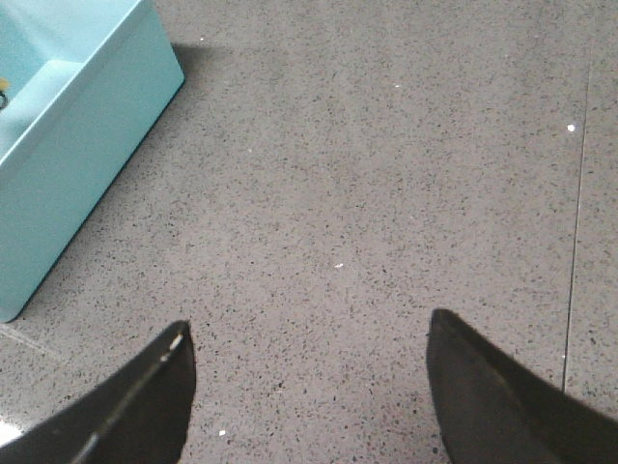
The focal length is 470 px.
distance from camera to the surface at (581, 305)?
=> Along the camera's viewing axis, the surface at (581, 305) is 30.1 cm out.
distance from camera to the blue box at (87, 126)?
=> Along the camera's viewing axis, the blue box at (87, 126) is 41.3 cm out.
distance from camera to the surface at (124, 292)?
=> Along the camera's viewing axis, the surface at (124, 292) is 39.0 cm out.
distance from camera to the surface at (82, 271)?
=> Along the camera's viewing axis, the surface at (82, 271) is 41.2 cm out.
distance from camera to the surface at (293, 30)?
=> Along the camera's viewing axis, the surface at (293, 30) is 53.1 cm out.
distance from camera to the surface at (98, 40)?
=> Along the camera's viewing axis, the surface at (98, 40) is 53.4 cm out.
